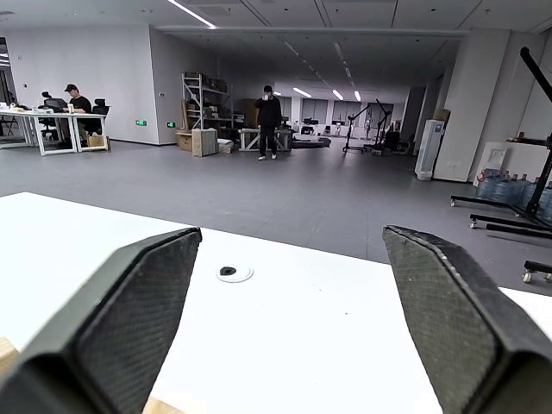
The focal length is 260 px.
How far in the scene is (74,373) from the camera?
49 mm

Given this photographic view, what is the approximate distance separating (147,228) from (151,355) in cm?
57.1

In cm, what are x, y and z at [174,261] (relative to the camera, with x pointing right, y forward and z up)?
(-3.5, 8.2, -1.3)

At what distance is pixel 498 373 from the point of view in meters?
0.049

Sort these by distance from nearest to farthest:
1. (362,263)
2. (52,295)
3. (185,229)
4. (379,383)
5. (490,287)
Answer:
(490,287)
(185,229)
(379,383)
(52,295)
(362,263)

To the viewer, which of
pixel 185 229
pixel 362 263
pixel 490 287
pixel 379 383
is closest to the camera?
pixel 490 287

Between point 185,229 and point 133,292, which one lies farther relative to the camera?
point 185,229

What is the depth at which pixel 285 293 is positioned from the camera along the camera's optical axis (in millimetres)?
397

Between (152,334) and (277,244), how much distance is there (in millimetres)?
478

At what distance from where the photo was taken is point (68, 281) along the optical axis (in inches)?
15.31

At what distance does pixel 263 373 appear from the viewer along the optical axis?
27.3 cm

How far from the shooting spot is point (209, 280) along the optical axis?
41.4 cm

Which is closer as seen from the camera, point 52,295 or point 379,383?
point 379,383

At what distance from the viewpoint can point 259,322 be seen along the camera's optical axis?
338mm

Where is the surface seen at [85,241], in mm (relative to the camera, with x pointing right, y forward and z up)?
(-381, 500, -42)

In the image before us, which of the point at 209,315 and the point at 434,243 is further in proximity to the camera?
the point at 209,315

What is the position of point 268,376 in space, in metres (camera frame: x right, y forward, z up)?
(-0.017, 0.269, -0.161)

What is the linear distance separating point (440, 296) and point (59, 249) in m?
0.602

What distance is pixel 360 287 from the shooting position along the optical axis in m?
0.426

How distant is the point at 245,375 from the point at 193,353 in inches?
2.56

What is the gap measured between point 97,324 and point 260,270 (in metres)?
0.402

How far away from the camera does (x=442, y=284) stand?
0.213ft

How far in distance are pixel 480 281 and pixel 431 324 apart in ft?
0.058
